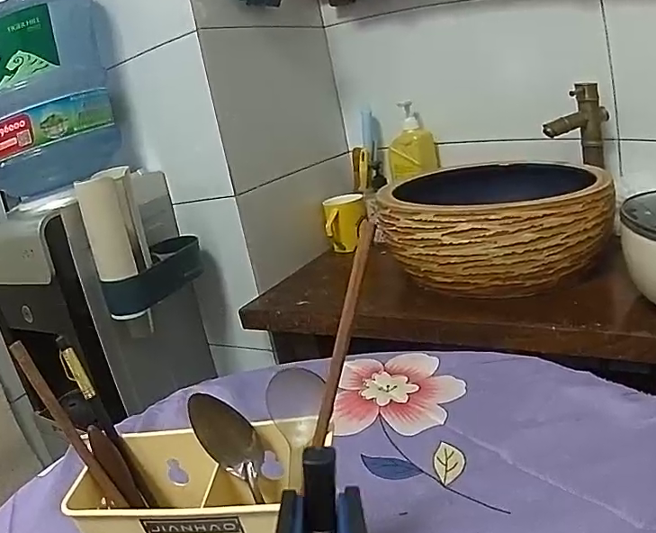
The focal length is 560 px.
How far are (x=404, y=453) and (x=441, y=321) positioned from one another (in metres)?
0.29

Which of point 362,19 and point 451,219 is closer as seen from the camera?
point 451,219

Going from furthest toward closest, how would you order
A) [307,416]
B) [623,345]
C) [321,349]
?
[321,349]
[623,345]
[307,416]

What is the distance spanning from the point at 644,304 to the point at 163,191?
82.2 cm

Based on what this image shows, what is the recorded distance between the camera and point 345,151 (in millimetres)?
1229

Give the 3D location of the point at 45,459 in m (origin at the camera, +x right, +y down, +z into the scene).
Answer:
(-0.637, 0.409, 1.065)

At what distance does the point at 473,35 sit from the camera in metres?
1.01

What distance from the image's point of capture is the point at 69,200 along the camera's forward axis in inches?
32.29

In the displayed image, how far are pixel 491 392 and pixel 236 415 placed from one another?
0.34 meters

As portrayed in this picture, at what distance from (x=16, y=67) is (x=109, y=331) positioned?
0.48 metres

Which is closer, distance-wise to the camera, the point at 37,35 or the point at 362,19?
the point at 37,35

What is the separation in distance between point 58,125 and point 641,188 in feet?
3.43

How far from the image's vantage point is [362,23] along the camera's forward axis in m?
1.11

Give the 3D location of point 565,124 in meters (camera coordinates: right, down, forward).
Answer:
(0.399, -0.255, 0.864)

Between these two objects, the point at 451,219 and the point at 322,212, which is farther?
the point at 322,212

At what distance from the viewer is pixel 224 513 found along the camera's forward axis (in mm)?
225

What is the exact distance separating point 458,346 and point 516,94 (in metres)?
0.56

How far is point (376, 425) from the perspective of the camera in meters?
0.52

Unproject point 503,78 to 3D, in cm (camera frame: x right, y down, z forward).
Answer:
(33.9, -37.9, 100.8)

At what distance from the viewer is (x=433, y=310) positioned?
76.9 cm

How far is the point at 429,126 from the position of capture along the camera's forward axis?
1.12 metres

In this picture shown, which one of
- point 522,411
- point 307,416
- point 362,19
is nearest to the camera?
point 307,416

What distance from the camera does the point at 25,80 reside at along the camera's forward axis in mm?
783
